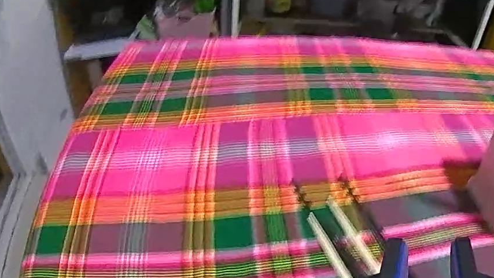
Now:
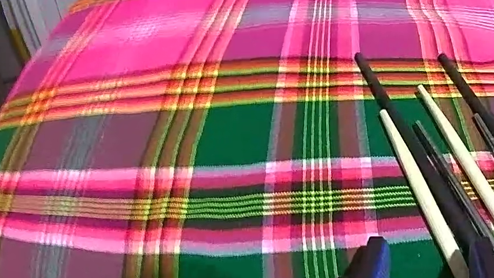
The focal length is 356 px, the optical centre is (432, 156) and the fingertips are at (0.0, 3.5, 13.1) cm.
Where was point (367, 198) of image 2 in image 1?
[306, 262]
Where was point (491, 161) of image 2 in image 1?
[371, 236]
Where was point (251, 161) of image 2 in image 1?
[245, 245]
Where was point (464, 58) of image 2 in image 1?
[354, 175]
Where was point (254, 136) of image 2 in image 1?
[243, 232]
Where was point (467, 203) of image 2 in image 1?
[356, 260]
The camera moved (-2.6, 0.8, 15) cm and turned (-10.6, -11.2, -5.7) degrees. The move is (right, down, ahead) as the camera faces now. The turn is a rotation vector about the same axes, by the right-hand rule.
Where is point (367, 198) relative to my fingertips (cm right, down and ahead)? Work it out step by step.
Match in image 1: (306, 262)
Lens distortion: too large to triangulate
Depth by eye ≈ 13.9 cm
Right of the camera = (x - centre x) × depth / focal length = (367 - 432) × 13.9 / 356 = -2.5 cm
Down from the camera = (y - centre y) × depth / focal length = (198 - 156) × 13.9 / 356 = 1.6 cm
Offset = (right, down, depth) - fingertips = (-2.5, 1.6, 13.9) - (0.0, 3.5, 13.1) = (-2.5, -1.9, 0.8) cm
Between the fingers? maybe
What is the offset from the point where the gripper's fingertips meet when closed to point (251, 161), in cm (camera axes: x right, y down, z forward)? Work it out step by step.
Match in image 1: (245, 245)
Lens distortion: too large to triangulate
Depth by eye ≈ 13.7 cm
Right of the camera ≈ -7.7 cm
Down from the camera ≈ 0.2 cm
Offset = (right, down, depth) - fingertips = (-7.7, 0.2, 13.7) - (0.0, 3.5, 13.1) = (-7.7, -3.3, 0.6) cm
Between the fingers? no
